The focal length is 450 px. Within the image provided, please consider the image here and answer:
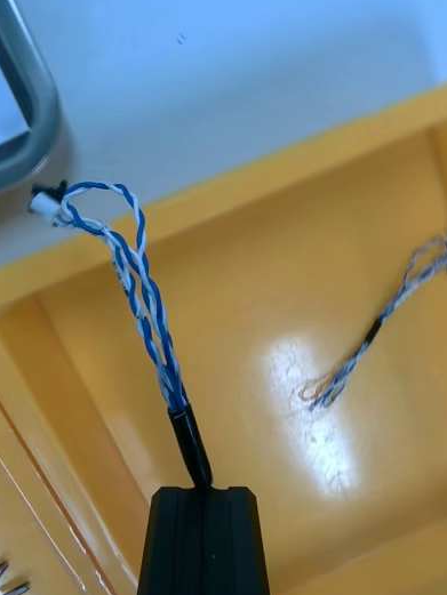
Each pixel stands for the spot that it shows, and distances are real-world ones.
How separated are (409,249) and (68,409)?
0.779 feet

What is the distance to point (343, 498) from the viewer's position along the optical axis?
0.34 meters

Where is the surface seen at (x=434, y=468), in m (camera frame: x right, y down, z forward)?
(0.162, 0.132, 0.355)

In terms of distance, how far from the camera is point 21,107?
236mm

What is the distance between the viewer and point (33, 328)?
0.813 ft

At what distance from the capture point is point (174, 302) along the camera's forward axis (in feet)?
0.93

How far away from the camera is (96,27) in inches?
9.29

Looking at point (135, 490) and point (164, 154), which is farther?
point (135, 490)

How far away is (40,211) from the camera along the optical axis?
25.2 centimetres

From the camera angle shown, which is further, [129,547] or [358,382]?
[358,382]

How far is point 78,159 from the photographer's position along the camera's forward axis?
0.25m

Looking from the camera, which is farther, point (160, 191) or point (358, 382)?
point (358, 382)

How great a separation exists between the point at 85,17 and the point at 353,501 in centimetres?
36.9

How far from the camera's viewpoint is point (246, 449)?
1.046 ft

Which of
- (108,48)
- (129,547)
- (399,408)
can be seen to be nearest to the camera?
(108,48)

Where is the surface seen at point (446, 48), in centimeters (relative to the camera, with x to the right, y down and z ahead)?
(13.7, -15.3, 27.4)

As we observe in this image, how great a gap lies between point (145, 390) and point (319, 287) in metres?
0.13

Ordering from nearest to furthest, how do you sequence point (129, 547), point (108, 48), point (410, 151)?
point (108, 48) → point (129, 547) → point (410, 151)

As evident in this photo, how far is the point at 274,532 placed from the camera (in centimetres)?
34.1

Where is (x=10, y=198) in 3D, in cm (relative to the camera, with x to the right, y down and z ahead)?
(-12.2, -5.7, 25.1)

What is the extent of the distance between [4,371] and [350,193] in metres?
0.22

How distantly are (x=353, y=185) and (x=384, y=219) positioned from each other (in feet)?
0.10

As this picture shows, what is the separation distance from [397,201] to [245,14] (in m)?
0.15
